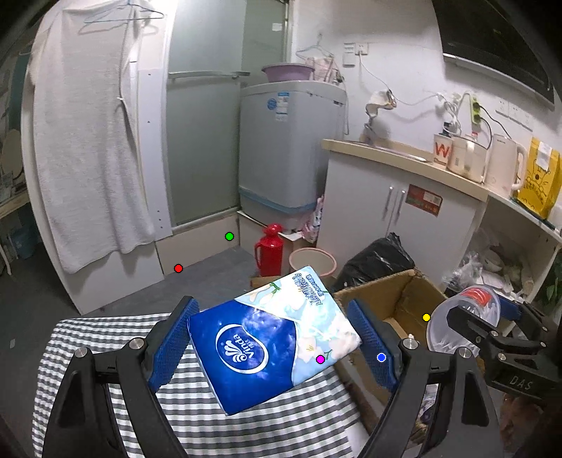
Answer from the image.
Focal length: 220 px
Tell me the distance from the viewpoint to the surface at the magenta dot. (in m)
0.082 m
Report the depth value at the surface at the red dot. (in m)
1.282 m
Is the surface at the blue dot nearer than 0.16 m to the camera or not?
Yes
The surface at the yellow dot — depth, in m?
0.351 m
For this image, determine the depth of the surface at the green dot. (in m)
1.480 m
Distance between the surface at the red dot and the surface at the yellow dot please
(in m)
1.311 m
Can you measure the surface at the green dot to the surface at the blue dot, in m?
1.455 m
